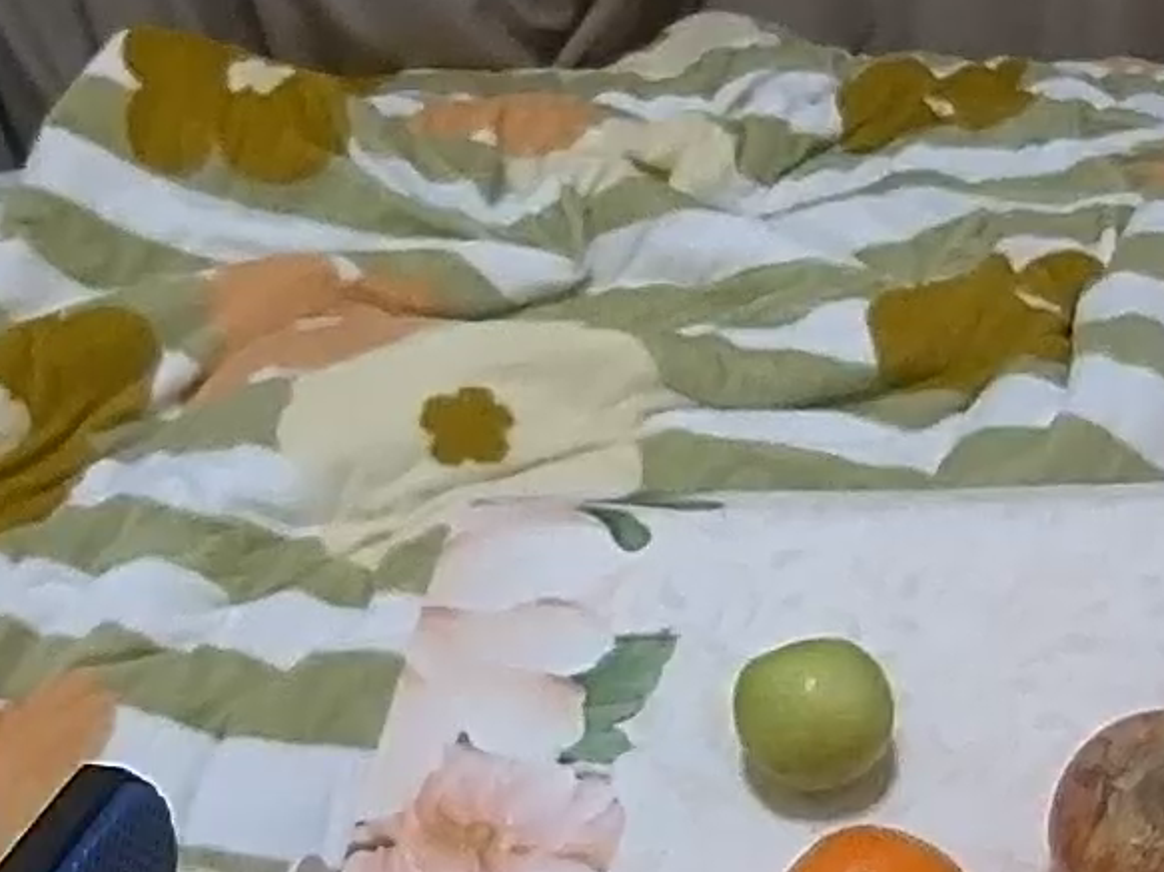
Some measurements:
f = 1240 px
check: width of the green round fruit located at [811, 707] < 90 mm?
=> yes
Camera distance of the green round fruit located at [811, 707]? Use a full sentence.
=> Looking through the camera, the green round fruit located at [811, 707] is about 381 mm away.
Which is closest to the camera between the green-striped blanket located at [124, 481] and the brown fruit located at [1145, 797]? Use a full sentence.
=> The nearer to the camera, of the green-striped blanket and the brown fruit located at [1145, 797], is the brown fruit.
